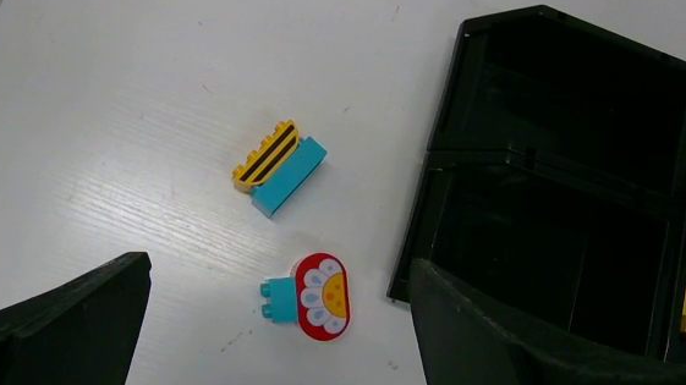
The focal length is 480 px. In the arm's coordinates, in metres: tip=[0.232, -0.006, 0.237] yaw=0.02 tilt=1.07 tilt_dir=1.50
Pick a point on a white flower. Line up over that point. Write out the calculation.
White flower: pixel (324, 297)
Going straight down, the gripper lands at: (240, 286)
Error right in the image ~ 0.059 m
Error up in the image ~ -0.008 m
Image right, in the arm's axes = (cos(yaw), sin(yaw)) = (cos(0.02), sin(0.02)) = (1.000, 0.020)
Image up, in the arm's axes = (-sin(yaw), cos(yaw)) = (-0.020, 1.000)
Move = error right * image right + error up * image up = 0.059 * (1.000, 0.020) + (-0.008) * (-0.020, 1.000) = (0.059, -0.007) m
Target = tip + move = (0.232, -0.006) + (0.059, -0.007) = (0.291, -0.013) m
Length of the move = sqrt(0.059**2 + (-0.007)**2) = 0.059 m
Lined up already (within 0.02 m)? 0.059 >= 0.02, so no
